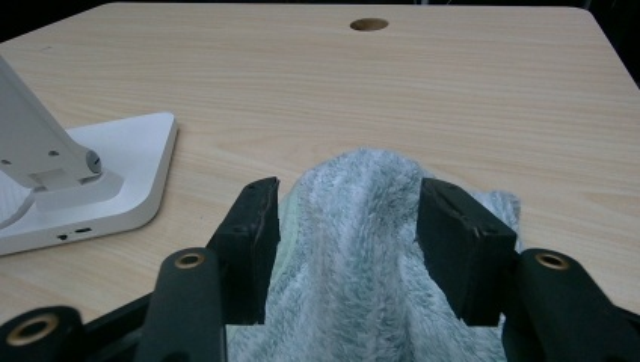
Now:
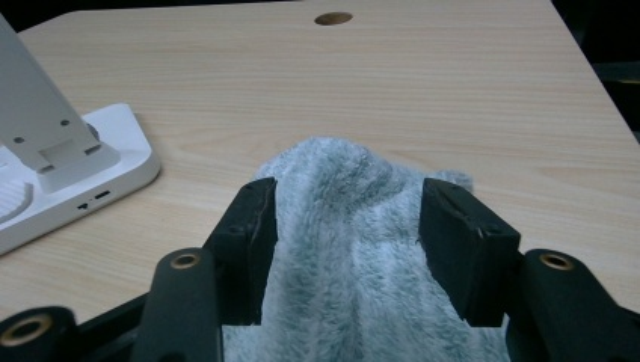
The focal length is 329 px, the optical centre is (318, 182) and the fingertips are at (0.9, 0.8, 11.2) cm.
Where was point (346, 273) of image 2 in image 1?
[397, 289]
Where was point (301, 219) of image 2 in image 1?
[356, 232]
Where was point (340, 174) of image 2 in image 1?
[392, 187]
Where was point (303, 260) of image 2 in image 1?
[360, 273]
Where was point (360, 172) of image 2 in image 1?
[410, 187]
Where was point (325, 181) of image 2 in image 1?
[378, 195]
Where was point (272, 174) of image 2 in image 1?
[319, 181]
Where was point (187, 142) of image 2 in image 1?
[224, 141]
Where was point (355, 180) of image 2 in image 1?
[405, 194]
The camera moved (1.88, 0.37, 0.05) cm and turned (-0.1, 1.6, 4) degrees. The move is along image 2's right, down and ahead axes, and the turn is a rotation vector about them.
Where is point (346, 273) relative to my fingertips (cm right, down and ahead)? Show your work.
Same point in image 1: (397, 289)
Lens distortion: small
With the camera's turn undone = (397, 289) rotated by (0.1, -1.6, -4) degrees = (394, 282)
Parallax in x = 394 - 346 = 48 px
Pixels from centre = 394 - 318 = 76 px
Depth = (focal length × move right - pixels from centre × move ahead) / parallax = (329 × 1.88 - 76 × 0.05) / 48 = (618.52 - 3.8) / 48 = 614.72 / 48 = 12.8 cm
Right of the camera = (x - centre x) × depth / focal length = (346 - 318) × 12.8 / 329 = 1.1 cm
Down from the camera = (y - centre y) × depth / focal length = (273 - 182) × 12.8 / 329 = 3.5 cm
Offset = (right, down, depth) - fingertips = (1.1, 3.5, 12.8) - (0.9, 0.8, 11.2) = (0.2, 2.7, 1.6) cm
Between the fingers? no
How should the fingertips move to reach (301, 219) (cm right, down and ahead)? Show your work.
Same point in image 1: (356, 232)
Lens distortion: small
With the camera's turn undone = (356, 232) rotated by (0.1, -1.6, -4) degrees = (350, 229)
Parallax in x = 350 - 301 = 49 px
Pixels from centre = 350 - 318 = 32 px
Depth = (focal length × move right - pixels from centre × move ahead) / parallax = (329 × 1.88 - 32 × 0.05) / 49 = (618.52 - 1.6) / 49 = 616.92 / 49 = 12.6 cm
Right of the camera = (x - centre x) × depth / focal length = (301 - 318) × 12.6 / 329 = -0.7 cm
Down from the camera = (y - centre y) × depth / focal length = (219 - 182) × 12.6 / 329 = 1.4 cm
Offset = (right, down, depth) - fingertips = (-0.7, 1.4, 12.6) - (0.9, 0.8, 11.2) = (-1.6, 0.6, 1.4) cm
Between the fingers? maybe
